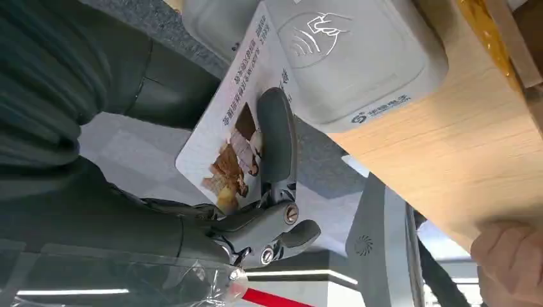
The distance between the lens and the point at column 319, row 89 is 207 mm.
